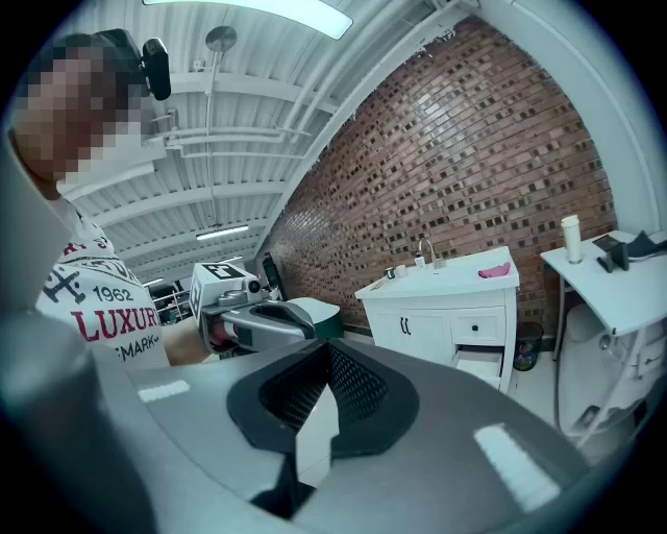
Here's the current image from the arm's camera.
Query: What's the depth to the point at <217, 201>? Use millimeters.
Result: around 2829 millimeters
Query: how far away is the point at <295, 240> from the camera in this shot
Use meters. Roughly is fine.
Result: around 3.13 meters
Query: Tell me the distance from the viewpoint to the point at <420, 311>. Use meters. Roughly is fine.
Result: around 0.86 meters
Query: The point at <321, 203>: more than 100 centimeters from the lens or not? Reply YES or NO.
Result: YES
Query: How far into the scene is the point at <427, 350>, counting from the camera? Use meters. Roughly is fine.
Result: around 0.85 meters
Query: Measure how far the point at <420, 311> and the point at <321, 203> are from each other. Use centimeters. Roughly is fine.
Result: around 190 centimeters
